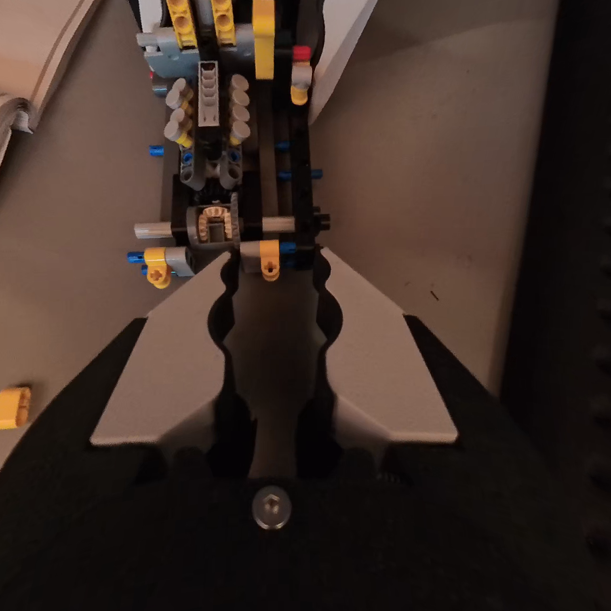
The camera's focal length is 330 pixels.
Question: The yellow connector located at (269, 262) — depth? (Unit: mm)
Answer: ~132 millimetres

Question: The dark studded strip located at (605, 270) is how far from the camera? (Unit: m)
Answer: ~0.158 metres

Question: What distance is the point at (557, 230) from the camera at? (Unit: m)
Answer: ~0.167 metres

